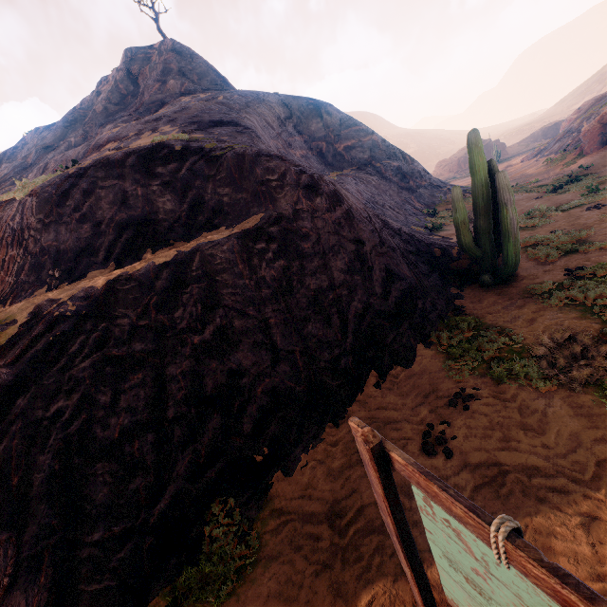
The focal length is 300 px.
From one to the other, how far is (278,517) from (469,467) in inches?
103

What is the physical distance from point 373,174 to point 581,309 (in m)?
18.0

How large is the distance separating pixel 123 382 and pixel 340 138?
24567 millimetres

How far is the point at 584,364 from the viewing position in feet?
15.6

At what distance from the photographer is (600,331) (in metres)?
5.32

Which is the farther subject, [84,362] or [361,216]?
[361,216]

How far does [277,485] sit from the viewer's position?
14.7ft

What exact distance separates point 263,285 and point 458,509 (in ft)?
16.8

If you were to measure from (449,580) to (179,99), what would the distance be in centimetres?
2668

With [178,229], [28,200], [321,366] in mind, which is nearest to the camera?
[321,366]

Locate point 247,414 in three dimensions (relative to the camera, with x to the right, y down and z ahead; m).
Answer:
(-0.95, 1.87, 5.10)

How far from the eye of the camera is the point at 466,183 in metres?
39.8

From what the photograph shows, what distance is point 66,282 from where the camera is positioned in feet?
22.5

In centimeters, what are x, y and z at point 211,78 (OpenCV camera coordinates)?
(-775, -1888, 2544)

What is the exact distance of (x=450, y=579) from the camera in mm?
1972

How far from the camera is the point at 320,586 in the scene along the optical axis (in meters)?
3.20

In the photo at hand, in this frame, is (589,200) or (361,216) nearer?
(361,216)

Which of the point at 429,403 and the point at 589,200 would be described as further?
the point at 589,200

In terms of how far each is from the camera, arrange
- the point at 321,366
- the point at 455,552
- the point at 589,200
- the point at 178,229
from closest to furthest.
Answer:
1. the point at 455,552
2. the point at 321,366
3. the point at 178,229
4. the point at 589,200

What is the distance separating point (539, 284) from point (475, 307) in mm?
1850

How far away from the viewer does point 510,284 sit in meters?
8.30

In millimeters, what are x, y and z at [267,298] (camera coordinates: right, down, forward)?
(-721, -106, 6152)

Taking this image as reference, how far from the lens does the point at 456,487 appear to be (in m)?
3.71
